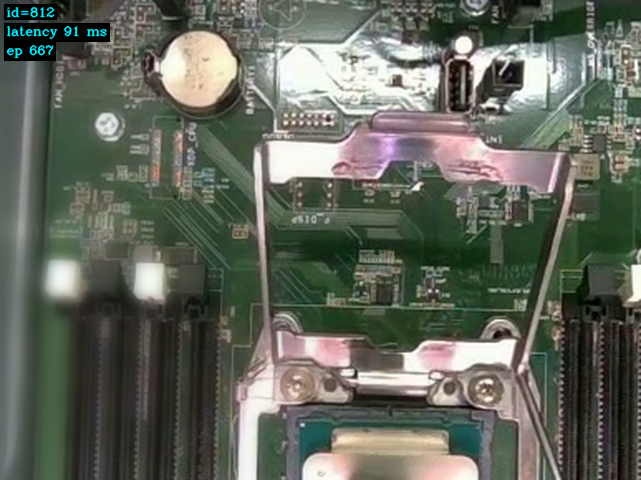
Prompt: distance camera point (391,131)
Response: About 4.8 inches

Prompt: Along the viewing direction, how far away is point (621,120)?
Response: About 6.6 inches

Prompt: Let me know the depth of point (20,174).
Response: About 6.5 inches

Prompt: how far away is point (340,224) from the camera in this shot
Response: About 6.7 inches

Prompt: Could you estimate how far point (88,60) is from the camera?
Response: About 6.9 inches

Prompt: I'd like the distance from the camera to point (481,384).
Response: About 6.4 inches

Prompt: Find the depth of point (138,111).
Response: About 6.9 inches

